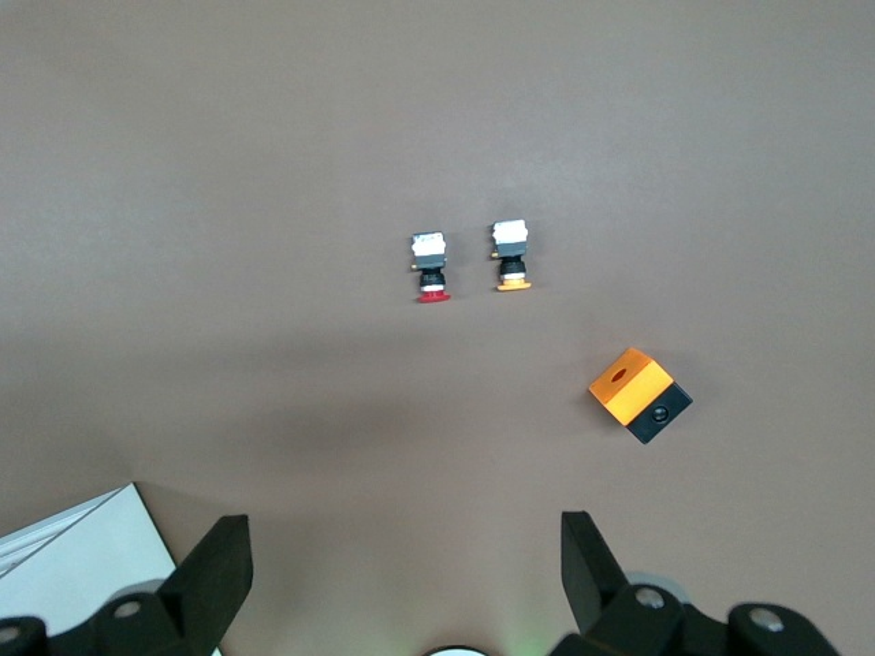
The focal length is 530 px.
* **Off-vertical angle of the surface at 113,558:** 1 deg
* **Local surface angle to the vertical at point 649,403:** 89 deg
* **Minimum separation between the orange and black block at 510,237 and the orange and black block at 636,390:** 5.2 inches
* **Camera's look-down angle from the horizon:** 80 deg
